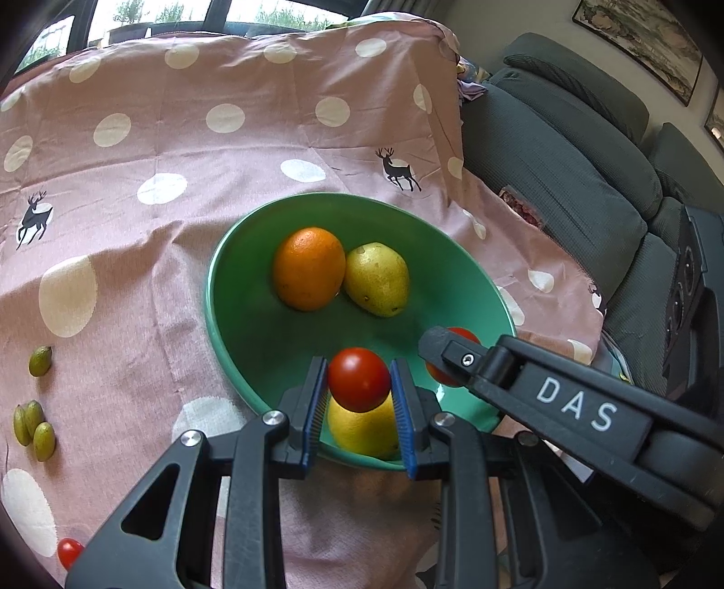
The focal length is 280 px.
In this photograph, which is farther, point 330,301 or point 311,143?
point 311,143

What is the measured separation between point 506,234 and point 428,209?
7.97 inches

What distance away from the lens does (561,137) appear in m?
0.531

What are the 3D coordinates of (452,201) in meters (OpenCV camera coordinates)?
(0.179, -0.190, 0.513)

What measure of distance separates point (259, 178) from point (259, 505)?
35.3cm

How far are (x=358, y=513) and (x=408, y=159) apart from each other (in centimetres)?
53.8

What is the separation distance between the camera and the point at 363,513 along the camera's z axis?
12.3cm

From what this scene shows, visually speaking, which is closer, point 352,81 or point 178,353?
point 178,353

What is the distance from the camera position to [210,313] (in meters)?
0.111

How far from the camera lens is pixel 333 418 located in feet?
0.461

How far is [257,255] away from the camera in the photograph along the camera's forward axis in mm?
181

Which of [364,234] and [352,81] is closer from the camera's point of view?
[364,234]

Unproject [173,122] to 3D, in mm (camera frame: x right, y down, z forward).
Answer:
(-294, -271, 292)

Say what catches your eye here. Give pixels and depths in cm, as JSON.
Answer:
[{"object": "lemon", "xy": [362, 431], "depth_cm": 13.1}, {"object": "pear", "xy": [376, 279], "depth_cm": 21.6}, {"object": "green bowl", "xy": [235, 317], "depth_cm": 15.9}, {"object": "small red tomato", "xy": [358, 378], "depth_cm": 10.7}, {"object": "grey sofa", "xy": [565, 150], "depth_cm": 51.1}]

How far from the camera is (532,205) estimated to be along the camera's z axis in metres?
0.503

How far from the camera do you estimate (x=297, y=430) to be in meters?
0.073

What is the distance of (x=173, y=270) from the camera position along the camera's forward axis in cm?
16.7
